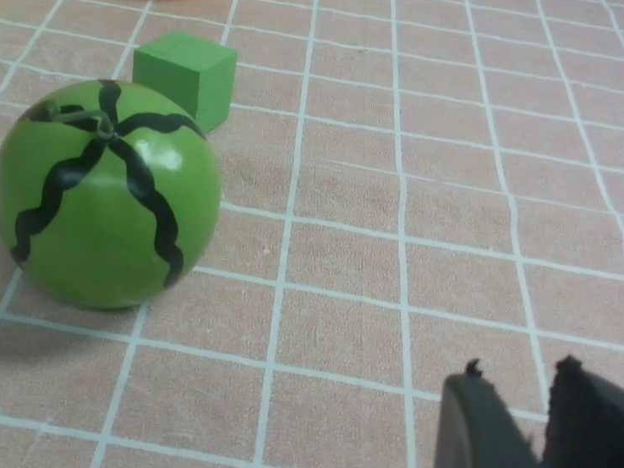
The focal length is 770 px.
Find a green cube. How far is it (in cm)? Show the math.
Pixel: (184, 67)
Edge pixels: (150, 42), (231, 99)
Size in pixels = sqrt((231 - 150)^2 + (99 - 42)^2) = 99 px
Actual size ≈ 4.6 cm
Distance = focal length * actual size / size in pixels = 770 * 4.6 / 99 = 35.8 cm
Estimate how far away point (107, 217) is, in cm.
22.7
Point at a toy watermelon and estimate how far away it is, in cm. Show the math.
Pixel: (105, 191)
Edge pixels: (50, 94), (161, 290)
Size in pixels = sqrt((161 - 50)^2 + (290 - 94)^2) = 225 px
Actual size ≈ 7.2 cm
Distance = focal length * actual size / size in pixels = 770 * 7.2 / 225 = 24.6 cm
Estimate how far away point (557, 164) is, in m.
0.374
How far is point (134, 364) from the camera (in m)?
0.261
